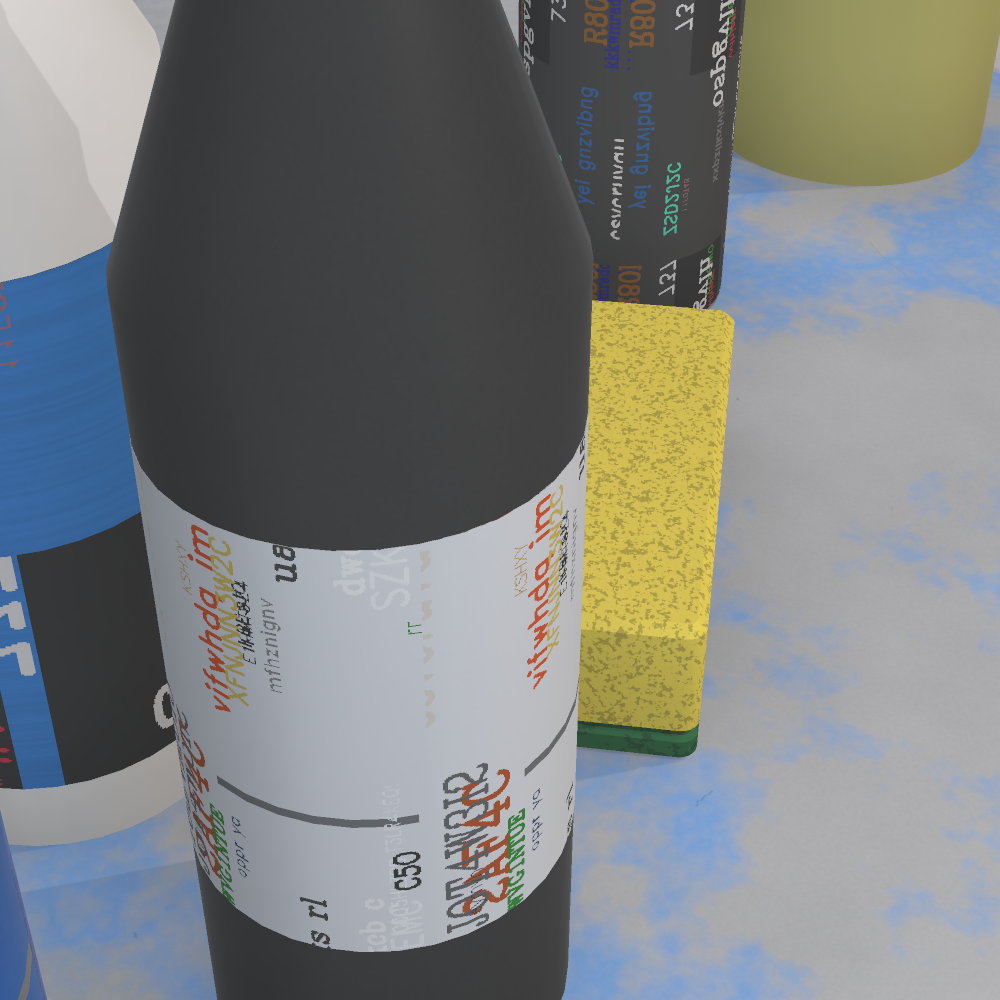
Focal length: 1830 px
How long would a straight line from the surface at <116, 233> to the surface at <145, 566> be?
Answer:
3.8 in
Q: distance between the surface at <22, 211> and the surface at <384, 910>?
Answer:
4.4 in
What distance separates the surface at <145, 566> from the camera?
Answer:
12.0 in
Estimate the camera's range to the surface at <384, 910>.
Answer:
10.2 in
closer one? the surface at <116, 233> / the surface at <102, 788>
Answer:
The surface at <116, 233>
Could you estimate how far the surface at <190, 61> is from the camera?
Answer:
7.8 in
